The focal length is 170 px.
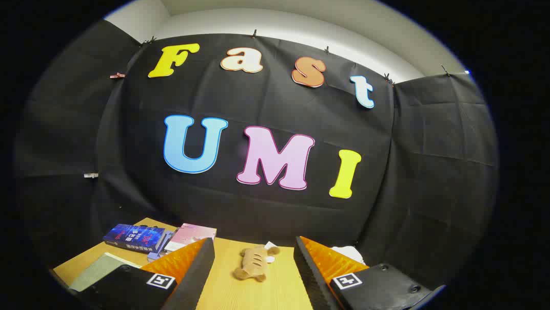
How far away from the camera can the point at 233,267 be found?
0.494 m

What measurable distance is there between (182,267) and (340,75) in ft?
3.865

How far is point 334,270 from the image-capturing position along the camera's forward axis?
77 mm

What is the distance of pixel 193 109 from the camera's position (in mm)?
813

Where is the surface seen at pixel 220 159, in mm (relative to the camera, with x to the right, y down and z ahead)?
(-274, 20, 818)

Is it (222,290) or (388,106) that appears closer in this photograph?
(222,290)

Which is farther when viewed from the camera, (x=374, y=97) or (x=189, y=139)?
(x=374, y=97)

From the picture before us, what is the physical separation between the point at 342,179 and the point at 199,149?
31.46 inches

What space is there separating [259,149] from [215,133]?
244 millimetres

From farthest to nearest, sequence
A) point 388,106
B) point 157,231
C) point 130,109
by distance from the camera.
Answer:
1. point 388,106
2. point 130,109
3. point 157,231

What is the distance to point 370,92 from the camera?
0.934m

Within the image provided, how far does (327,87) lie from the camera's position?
2.940 ft

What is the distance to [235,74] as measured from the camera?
32.96 inches

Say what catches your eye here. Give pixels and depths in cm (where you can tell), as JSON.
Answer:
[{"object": "pink book", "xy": [191, 235], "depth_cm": 54.0}, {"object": "small tan plush toy", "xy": [251, 263], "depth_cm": 47.2}, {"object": "wooden table", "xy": [228, 299]}, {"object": "dark blue book", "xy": [135, 236], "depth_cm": 42.2}]

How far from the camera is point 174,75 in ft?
2.664

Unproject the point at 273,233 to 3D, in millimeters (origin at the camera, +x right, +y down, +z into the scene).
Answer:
(-2, 479, 818)

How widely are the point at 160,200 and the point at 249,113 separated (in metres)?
0.770

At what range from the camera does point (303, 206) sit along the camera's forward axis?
84.6 centimetres
